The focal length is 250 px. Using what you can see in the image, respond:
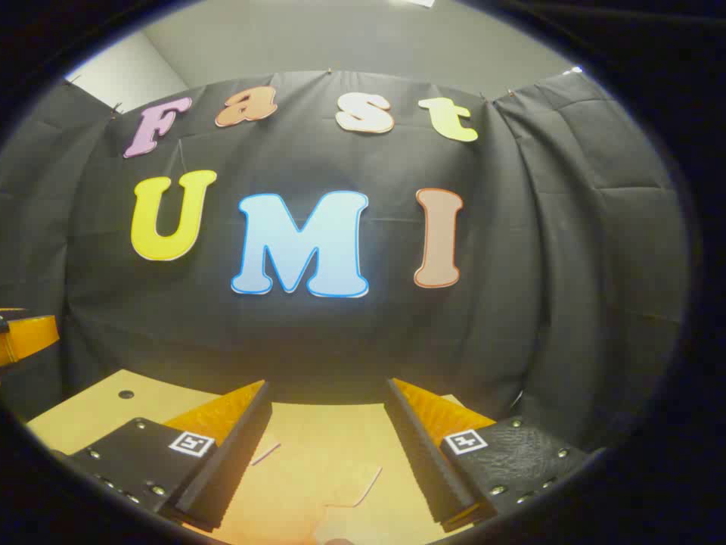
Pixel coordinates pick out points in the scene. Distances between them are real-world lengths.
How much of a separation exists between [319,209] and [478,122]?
857mm

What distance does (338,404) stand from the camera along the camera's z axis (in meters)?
0.63

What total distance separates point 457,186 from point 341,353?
69.4 centimetres

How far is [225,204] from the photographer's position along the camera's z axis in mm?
599

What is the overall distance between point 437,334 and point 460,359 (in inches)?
5.45

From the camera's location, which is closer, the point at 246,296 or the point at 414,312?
the point at 246,296

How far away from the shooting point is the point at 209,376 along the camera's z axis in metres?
0.56

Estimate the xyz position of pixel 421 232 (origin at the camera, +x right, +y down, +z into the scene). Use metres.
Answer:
(0.171, -0.129, 0.680)

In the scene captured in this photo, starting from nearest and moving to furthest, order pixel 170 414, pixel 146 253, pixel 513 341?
pixel 170 414
pixel 146 253
pixel 513 341

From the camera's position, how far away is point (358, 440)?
0.46 metres

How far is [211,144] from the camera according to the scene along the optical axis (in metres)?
0.62

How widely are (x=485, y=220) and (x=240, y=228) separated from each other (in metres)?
0.75

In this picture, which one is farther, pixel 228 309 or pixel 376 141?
pixel 376 141

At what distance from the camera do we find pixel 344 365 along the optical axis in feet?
2.07

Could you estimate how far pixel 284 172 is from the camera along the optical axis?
0.64 meters

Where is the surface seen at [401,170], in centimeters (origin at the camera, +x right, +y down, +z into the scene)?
(12.9, -36.0, 69.9)

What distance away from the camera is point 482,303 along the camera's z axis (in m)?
0.69
